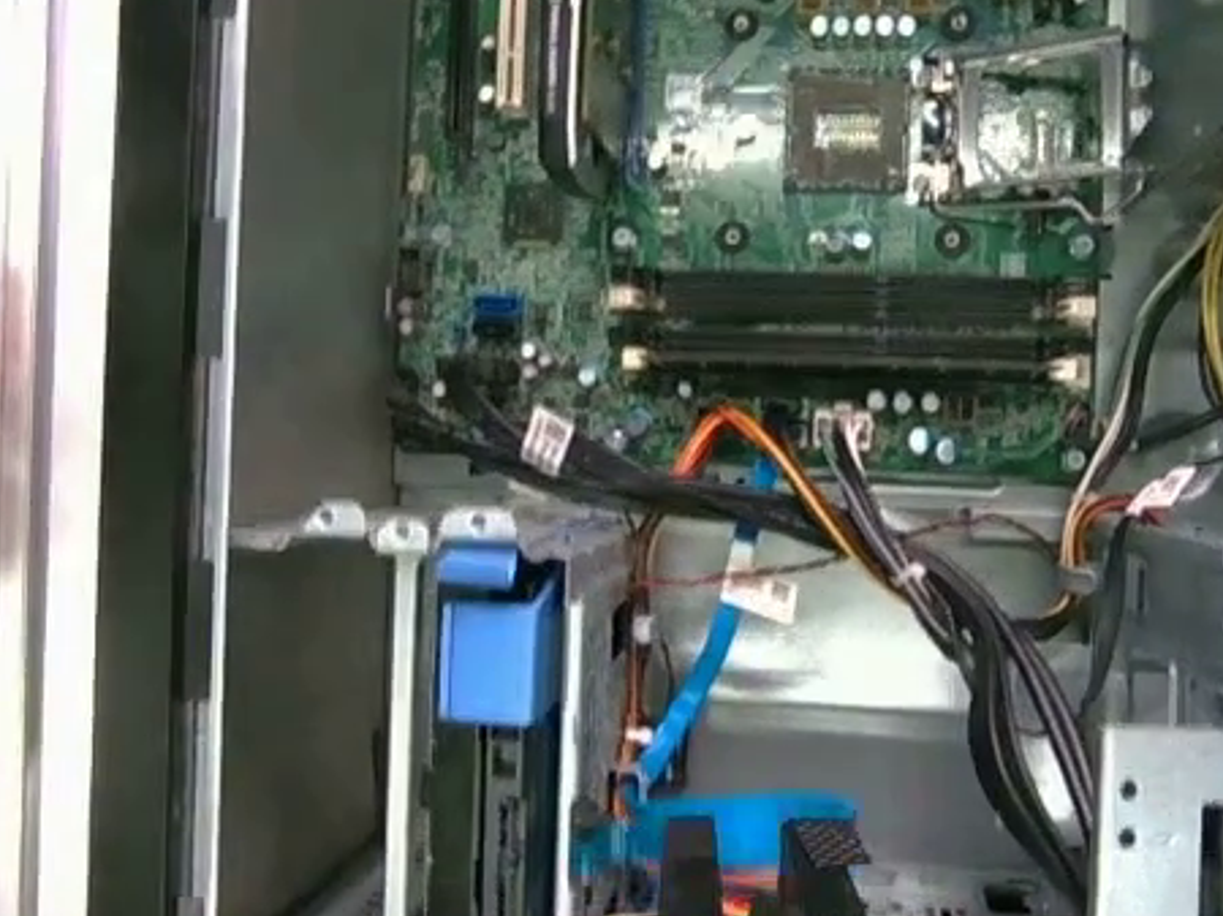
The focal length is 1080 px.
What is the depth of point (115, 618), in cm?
23.6
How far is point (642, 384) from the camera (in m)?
0.381
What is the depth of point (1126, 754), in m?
0.222
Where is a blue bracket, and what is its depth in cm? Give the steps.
Location: (501, 602)
Opposite edges: (500, 547), (500, 727)
Span in pixels = 727 - 547 = 180 px
Physical span ≈ 4.1 cm
Distance from the camera = focal length · physical span / span in pixels = 1080 · 4.1 / 180 = 24.6 cm
